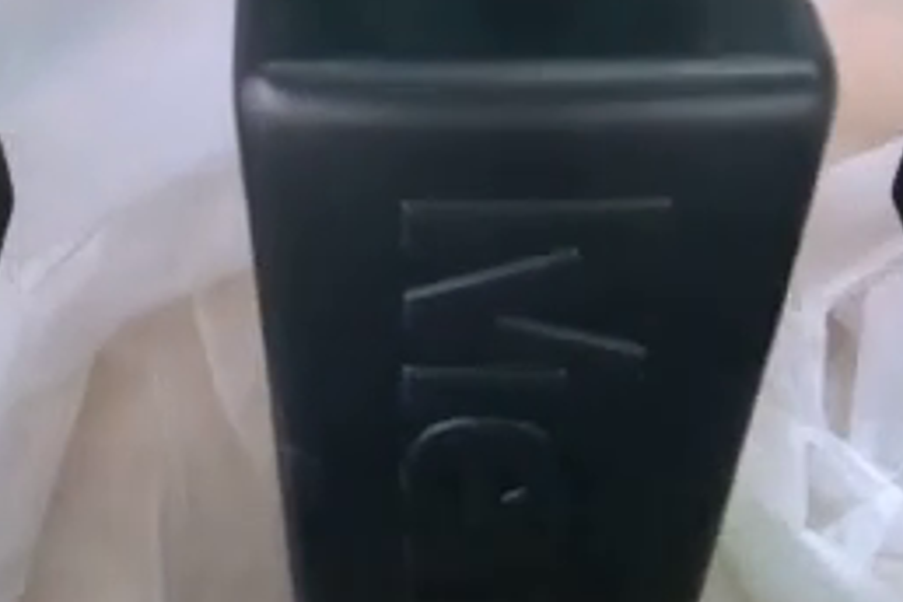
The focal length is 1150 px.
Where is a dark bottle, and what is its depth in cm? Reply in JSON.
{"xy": [533, 61], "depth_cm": 6.8}
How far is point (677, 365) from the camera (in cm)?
7.8
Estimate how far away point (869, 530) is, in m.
0.152
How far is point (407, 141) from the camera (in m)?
0.068
